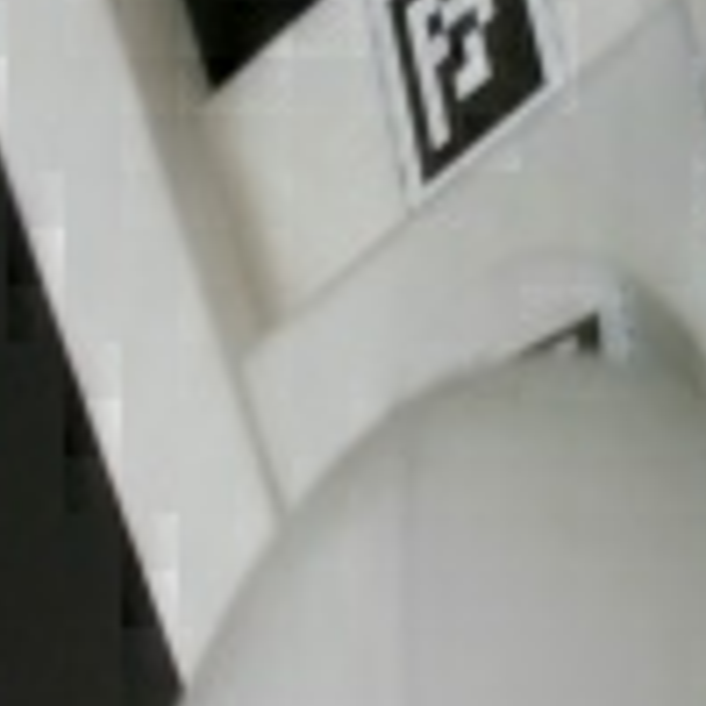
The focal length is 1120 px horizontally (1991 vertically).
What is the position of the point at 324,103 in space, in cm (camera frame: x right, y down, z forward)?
(-0.4, -2.2, 17.6)

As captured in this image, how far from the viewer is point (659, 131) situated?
0.120 m

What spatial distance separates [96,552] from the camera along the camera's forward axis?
20.8 cm

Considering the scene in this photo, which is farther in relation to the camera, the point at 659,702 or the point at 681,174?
the point at 681,174

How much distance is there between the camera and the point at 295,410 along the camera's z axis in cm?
13.0

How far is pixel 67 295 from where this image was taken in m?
0.167

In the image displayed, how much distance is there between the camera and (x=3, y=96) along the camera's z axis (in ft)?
0.535

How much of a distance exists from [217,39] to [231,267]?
24 mm

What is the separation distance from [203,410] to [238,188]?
2.4 cm

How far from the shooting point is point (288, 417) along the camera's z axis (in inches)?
5.14

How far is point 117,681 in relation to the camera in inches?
8.32

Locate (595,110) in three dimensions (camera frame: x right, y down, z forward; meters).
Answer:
(0.026, -0.015, 0.120)

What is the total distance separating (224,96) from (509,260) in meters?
0.071

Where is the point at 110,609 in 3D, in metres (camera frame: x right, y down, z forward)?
(-0.043, 0.026, 0.209)

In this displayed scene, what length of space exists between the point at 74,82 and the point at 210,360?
2.9 cm

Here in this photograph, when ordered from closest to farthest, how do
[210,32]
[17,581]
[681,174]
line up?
[681,174], [210,32], [17,581]

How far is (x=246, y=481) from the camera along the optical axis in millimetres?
170

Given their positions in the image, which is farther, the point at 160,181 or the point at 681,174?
the point at 160,181

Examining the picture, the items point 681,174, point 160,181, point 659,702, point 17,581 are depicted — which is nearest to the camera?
point 659,702

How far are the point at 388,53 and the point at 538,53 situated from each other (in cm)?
2.3

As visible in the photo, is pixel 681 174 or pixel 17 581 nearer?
pixel 681 174

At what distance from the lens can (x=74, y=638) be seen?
0.211 meters

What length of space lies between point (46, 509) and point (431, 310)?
0.344 ft
